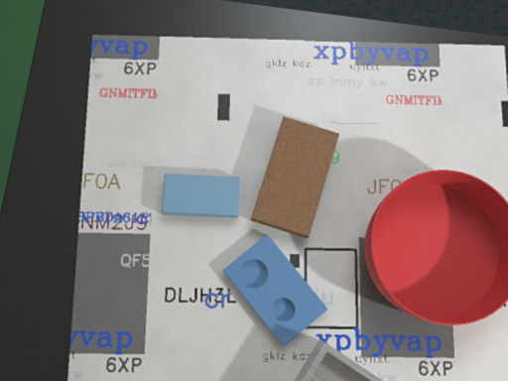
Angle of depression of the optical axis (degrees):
79
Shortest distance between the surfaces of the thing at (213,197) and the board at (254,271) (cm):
2.8
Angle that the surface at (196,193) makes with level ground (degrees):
0
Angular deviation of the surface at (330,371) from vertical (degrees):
90
